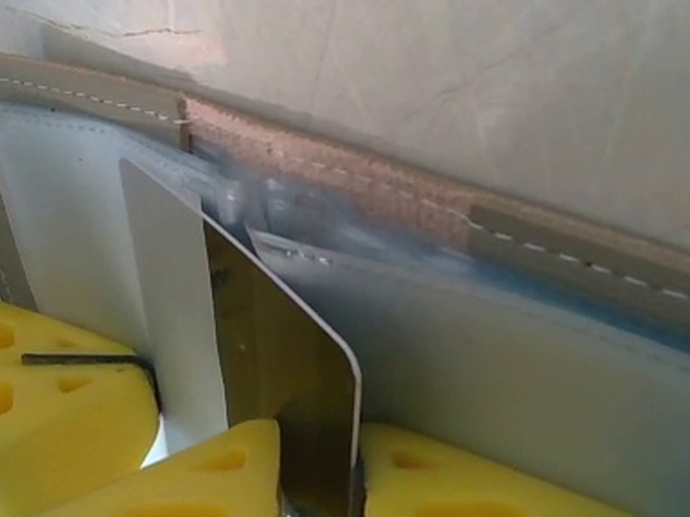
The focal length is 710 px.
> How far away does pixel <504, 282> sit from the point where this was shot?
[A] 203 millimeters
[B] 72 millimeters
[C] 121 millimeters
[B] 72 millimeters
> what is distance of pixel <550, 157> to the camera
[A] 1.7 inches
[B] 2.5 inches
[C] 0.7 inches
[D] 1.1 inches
[B] 2.5 inches
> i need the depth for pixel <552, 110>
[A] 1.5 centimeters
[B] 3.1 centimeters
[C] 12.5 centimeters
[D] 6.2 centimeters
[D] 6.2 centimeters
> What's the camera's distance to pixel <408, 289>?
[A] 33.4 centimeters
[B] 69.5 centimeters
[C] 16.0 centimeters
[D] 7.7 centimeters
[D] 7.7 centimeters
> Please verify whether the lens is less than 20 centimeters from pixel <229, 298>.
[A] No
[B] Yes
[B] Yes
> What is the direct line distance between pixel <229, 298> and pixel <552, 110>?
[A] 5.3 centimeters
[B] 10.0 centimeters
[A] 5.3 centimeters
